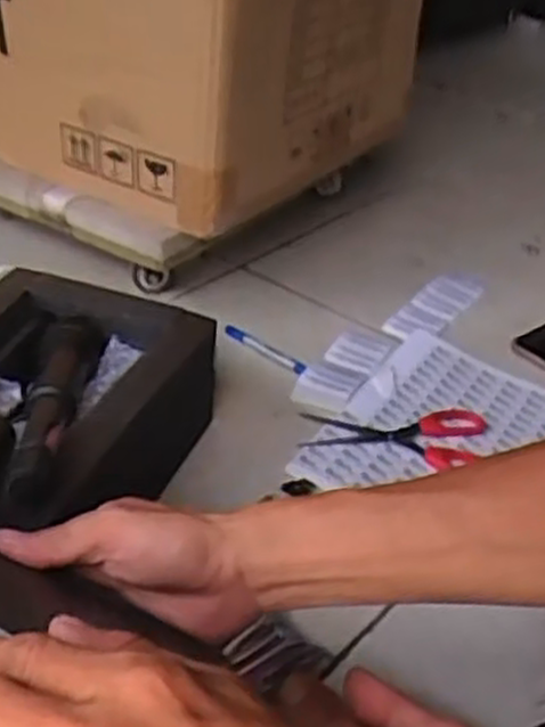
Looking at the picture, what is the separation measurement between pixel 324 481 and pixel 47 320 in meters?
0.26

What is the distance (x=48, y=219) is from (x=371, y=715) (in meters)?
0.61

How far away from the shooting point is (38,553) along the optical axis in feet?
1.40

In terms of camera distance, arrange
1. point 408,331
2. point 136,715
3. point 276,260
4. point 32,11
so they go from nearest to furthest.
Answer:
point 136,715, point 32,11, point 408,331, point 276,260

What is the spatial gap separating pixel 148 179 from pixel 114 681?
0.66 meters

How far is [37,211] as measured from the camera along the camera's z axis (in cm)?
91.8

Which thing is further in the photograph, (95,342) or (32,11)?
(32,11)

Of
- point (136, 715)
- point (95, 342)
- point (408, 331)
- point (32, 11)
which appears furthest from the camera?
point (408, 331)

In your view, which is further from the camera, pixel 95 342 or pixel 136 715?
pixel 95 342

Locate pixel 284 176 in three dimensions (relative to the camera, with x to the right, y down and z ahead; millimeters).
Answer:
(11, -190, 927)

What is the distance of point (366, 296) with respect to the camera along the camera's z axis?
1.05 metres

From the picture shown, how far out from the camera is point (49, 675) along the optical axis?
25.6cm

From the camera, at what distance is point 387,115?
3.587 feet

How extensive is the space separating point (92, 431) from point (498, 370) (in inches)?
17.44

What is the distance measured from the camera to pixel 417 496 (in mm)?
431

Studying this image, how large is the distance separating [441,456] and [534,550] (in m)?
0.37

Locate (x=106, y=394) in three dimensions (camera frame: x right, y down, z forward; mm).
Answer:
(-120, 23, 648)

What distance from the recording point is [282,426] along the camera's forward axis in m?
0.80

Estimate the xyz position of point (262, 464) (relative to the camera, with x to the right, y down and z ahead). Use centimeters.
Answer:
(-0.9, 8.6, 76.4)

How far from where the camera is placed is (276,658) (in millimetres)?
574

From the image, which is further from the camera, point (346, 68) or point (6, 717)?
point (346, 68)

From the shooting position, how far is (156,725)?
0.24 meters

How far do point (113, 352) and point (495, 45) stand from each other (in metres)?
1.62
